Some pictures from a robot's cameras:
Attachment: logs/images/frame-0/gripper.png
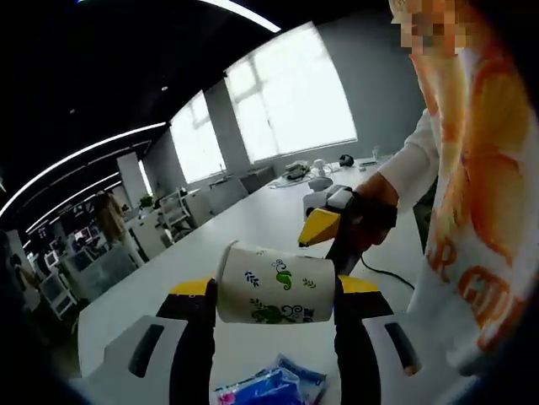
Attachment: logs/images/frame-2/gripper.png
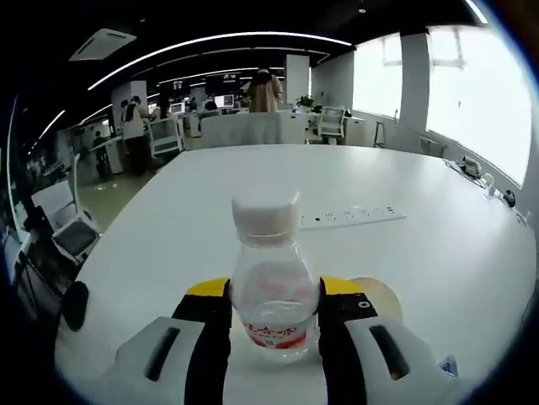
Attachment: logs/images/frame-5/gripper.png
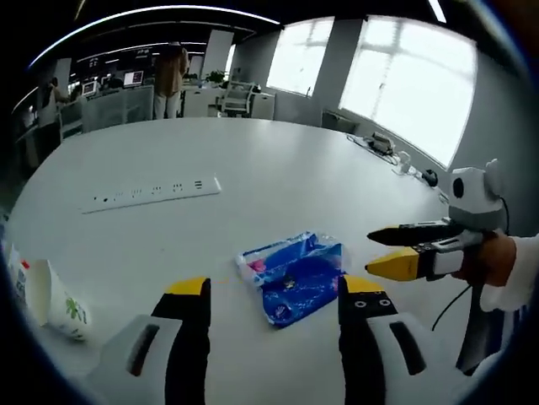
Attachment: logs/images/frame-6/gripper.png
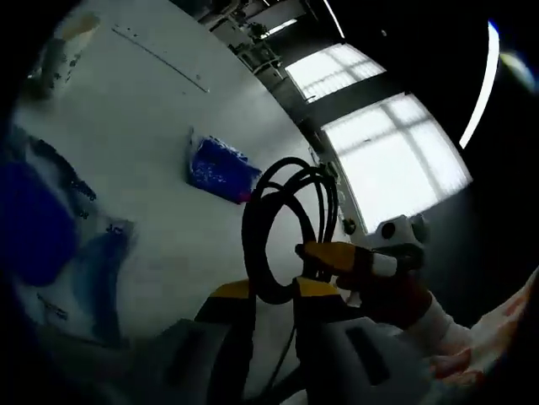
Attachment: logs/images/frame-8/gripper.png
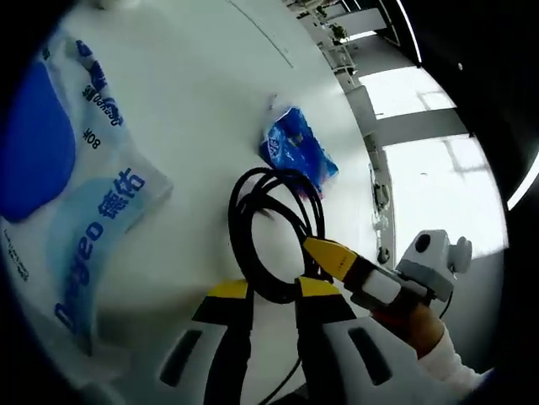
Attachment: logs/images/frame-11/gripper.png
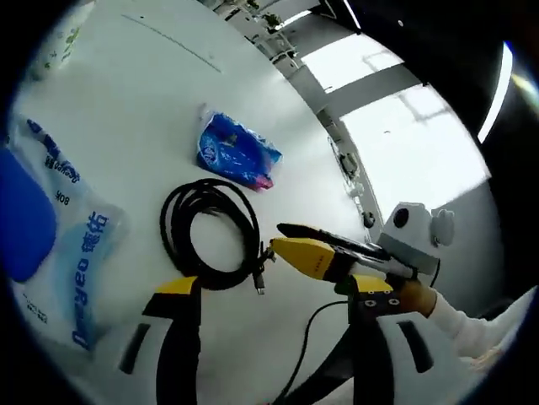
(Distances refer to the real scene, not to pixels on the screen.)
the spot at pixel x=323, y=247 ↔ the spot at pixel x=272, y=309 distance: 0.12 m
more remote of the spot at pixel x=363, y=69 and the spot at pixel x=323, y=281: The spot at pixel x=363, y=69
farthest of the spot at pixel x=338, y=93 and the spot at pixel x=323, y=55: The spot at pixel x=323, y=55
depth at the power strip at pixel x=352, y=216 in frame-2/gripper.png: 0.35 m
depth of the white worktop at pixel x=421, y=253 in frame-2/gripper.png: 0.24 m
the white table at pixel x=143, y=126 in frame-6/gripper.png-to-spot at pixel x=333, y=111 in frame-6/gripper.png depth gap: 2.39 m
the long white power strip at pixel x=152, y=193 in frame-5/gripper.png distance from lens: 0.27 m
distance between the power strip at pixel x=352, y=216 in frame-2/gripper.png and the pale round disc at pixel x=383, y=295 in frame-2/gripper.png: 0.24 m
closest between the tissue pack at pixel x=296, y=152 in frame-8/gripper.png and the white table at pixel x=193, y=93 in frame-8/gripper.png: The white table
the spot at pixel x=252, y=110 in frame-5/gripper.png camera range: 2.88 m
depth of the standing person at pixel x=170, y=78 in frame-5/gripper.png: 1.56 m
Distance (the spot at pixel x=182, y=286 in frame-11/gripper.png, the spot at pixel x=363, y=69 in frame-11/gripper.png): 3.75 m
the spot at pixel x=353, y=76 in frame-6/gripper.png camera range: 2.54 m
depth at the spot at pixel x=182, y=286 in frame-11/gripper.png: 0.09 m
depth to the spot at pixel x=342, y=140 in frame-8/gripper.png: 0.49 m
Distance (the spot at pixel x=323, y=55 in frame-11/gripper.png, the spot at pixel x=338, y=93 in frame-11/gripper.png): 1.50 m
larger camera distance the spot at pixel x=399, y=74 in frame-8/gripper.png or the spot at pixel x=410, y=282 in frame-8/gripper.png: The spot at pixel x=399, y=74 in frame-8/gripper.png
